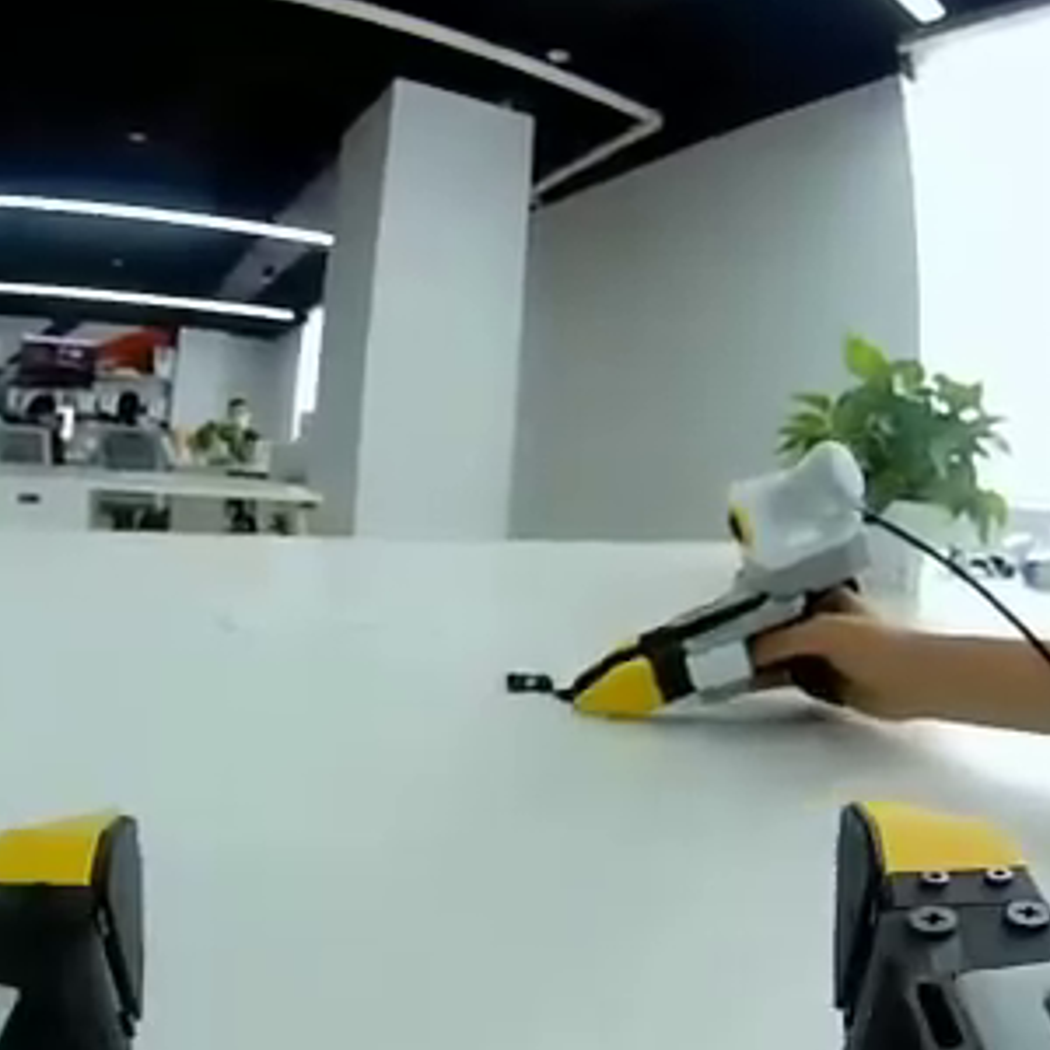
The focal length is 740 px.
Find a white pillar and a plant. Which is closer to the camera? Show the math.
White pillar: at (439, 166), depth ≈ 298.9 cm
Plant: at (918, 435), depth ≈ 90.6 cm
Depths: 90.6 < 298.9
Answer: plant
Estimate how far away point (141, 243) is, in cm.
486.2
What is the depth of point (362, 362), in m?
2.993
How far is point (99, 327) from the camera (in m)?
5.175
